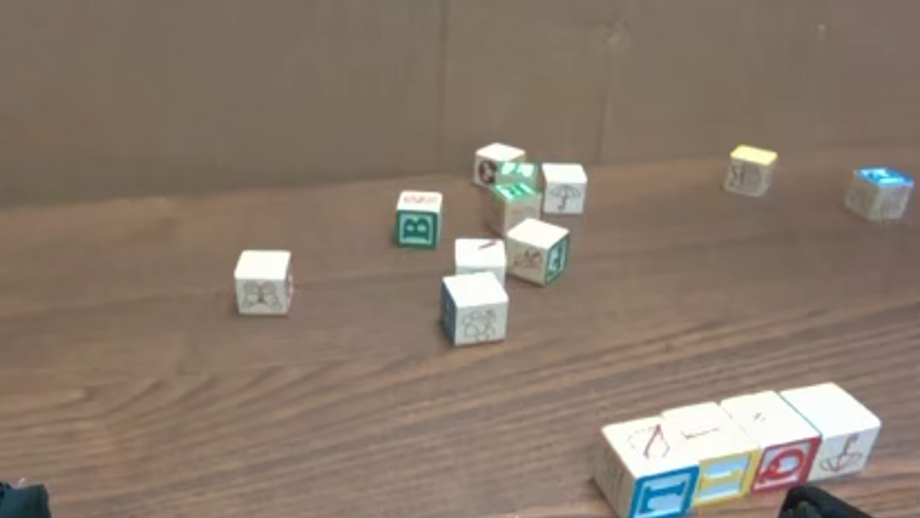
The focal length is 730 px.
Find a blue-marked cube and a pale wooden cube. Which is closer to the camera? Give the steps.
Blue-marked cube: at (878, 193), depth ≈ 54.0 cm
Pale wooden cube: at (262, 266), depth ≈ 44.1 cm
Comparison: 44.1 < 54.0
Answer: pale wooden cube
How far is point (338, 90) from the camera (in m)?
0.594
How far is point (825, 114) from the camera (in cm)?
67.6
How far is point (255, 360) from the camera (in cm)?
41.0
